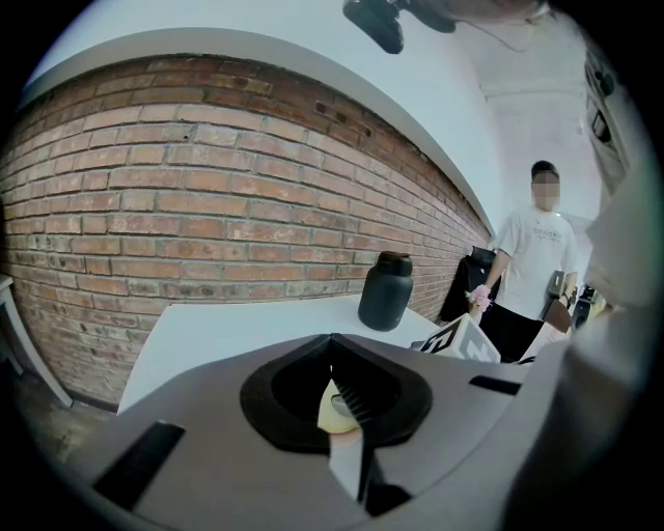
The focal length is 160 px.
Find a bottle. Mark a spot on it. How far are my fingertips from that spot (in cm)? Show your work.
Where the fingertips would meet: at (342, 335), depth ≈ 11.0 cm
Bottle: at (388, 286), depth ≈ 38.7 cm
Forward = object depth − fingertip depth = 38.7 − 11.0 = 27.7 cm
Right of the fingertips ≈ 13.9 cm
Down from the fingertips ≈ 0.8 cm
Total distance = √(forward² + right² + down²) = √(27.7² + 13.9² + 0.8²) = 31.0 cm
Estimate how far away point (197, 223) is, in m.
0.309
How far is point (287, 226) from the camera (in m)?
0.428
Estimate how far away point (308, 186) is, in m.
0.422
